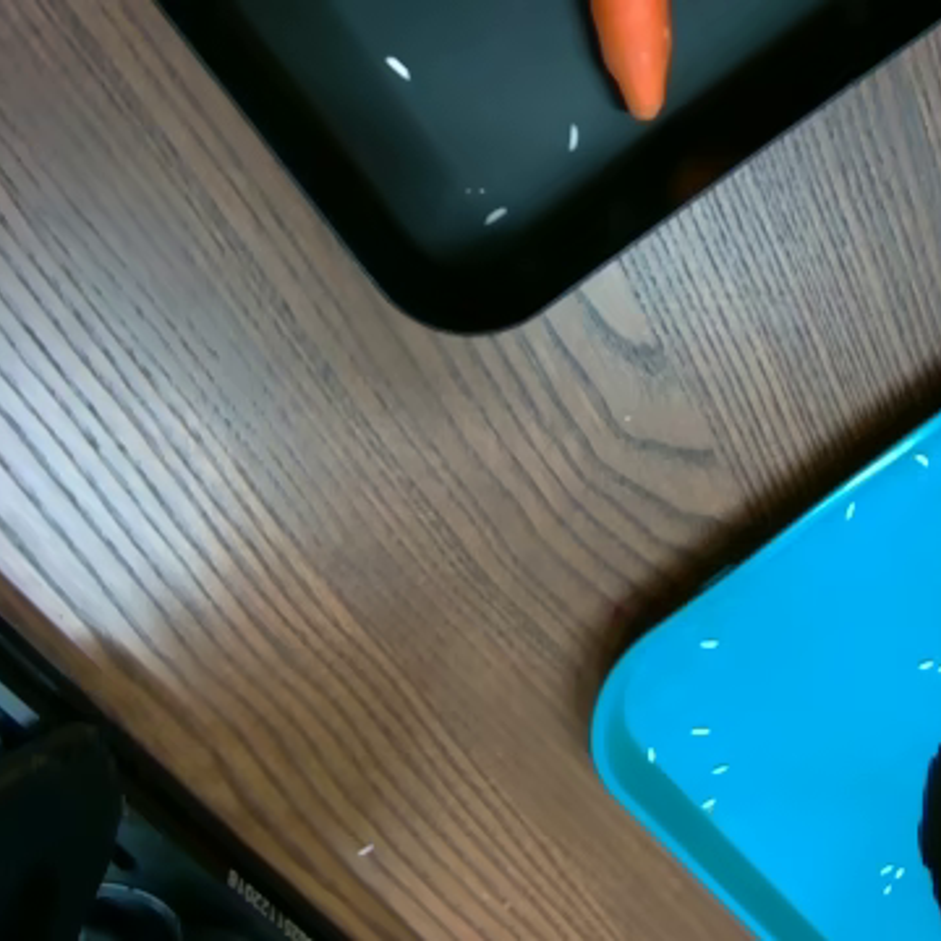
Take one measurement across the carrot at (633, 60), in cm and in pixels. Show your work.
Physical size ≈ 1.6 cm
Endpoints: (602, 60), (670, 60)
Size in the image = 670 − 602 = 68 px
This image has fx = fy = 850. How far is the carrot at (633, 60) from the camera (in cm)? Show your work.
Distance = focal length × physical size / size in the image = 850 × 1.6 / 68 = 20.0 cm
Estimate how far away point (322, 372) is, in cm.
23.1
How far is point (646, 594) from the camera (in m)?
0.275
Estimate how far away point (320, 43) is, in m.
0.196
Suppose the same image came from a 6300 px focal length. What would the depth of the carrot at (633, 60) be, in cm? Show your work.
Distance = focal length × physical size / size in the image = 6300 × 1.6 / 68 = 148.2 cm
